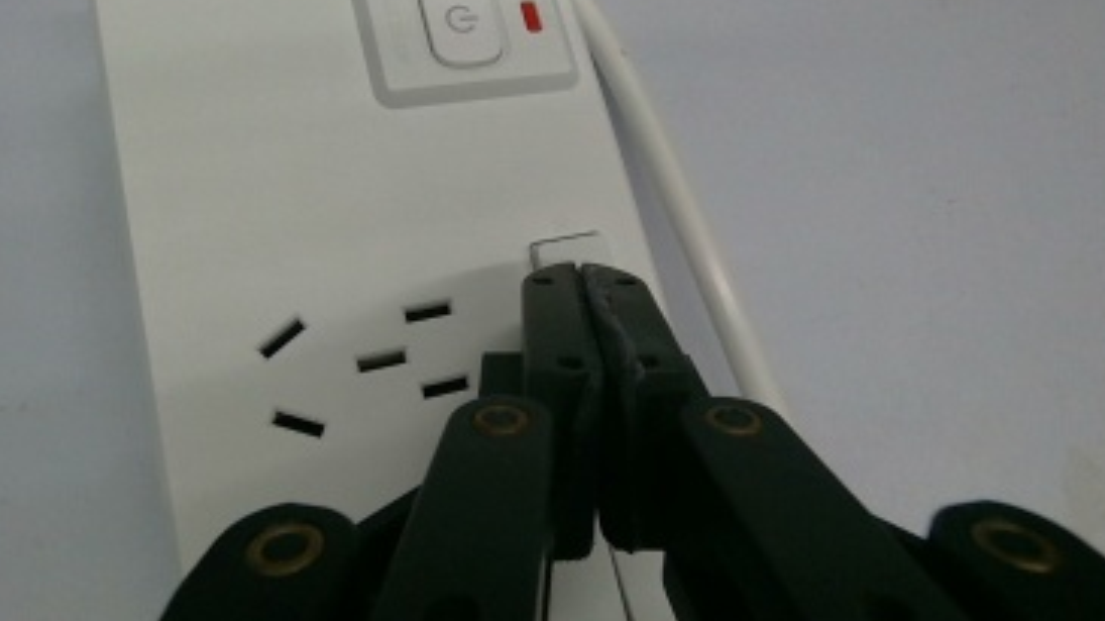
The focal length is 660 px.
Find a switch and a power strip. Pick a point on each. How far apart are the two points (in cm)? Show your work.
Switch: pixel (458, 10), depth ≈ 12.1 cm
Power strip: pixel (364, 134), depth ≈ 11.4 cm
Gap across the image ≈ 2.9 cm
Depth gap = 12.1 − 11.4 = 0.7 cm
Straight-line distance = √(gap across the image² + depth gap²) = √(2.9² + 0.7²) = 3.0 cm
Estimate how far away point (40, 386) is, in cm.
11.6
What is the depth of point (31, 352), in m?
0.117
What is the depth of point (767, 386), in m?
0.125
